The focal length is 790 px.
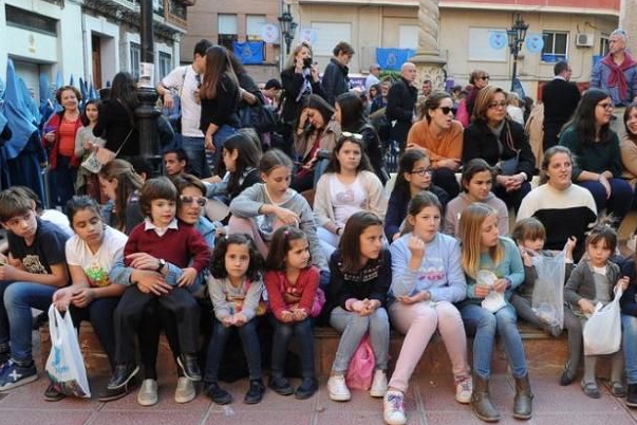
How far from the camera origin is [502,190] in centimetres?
613

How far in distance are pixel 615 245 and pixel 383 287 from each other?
1.44 m

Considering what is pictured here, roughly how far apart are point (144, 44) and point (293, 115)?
91.1 inches

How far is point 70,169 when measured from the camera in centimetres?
873

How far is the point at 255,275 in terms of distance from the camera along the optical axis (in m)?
4.62

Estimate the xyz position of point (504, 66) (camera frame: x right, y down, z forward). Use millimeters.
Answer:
(9093, -7146, 38317)

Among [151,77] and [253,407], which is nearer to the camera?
[253,407]

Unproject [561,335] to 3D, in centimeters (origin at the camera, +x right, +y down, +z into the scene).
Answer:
(152, 77, 479)

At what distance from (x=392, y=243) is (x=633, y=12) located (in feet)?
72.7

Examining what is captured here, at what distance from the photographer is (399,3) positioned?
37973 mm

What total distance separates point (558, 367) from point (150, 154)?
3.51 m

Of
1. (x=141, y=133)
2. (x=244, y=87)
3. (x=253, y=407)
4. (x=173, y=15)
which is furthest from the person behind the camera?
(x=173, y=15)

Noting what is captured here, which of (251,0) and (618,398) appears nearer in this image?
(618,398)

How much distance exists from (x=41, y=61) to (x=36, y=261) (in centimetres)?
1943

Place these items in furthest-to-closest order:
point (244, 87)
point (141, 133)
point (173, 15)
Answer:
1. point (173, 15)
2. point (244, 87)
3. point (141, 133)

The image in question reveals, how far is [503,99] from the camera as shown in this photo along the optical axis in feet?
20.7

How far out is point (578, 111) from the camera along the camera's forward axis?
618cm

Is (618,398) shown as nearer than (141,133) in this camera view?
Yes

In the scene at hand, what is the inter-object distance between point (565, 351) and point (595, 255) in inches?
25.7

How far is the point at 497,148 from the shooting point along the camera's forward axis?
6.36m

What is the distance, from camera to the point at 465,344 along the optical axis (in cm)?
442

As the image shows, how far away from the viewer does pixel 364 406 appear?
4.37 meters

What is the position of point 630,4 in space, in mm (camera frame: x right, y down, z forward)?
(9706, -6475, 24203)
